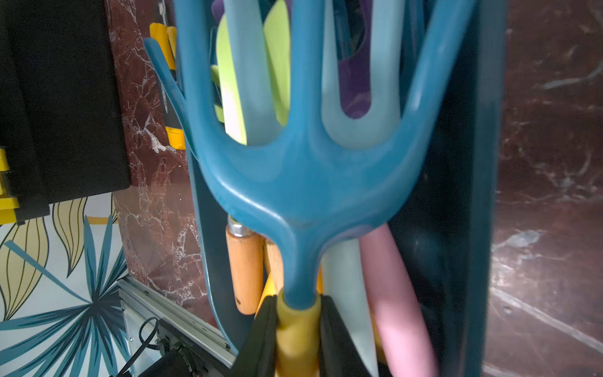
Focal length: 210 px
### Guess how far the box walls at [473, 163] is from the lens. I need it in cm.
About 6.7 cm

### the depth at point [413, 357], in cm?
About 10.5 cm

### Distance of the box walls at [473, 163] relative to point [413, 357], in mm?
About 94 mm

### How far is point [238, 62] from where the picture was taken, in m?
About 0.074 m

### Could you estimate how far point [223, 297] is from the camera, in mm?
About 169 mm

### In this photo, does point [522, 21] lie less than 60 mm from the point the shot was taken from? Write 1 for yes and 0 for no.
0

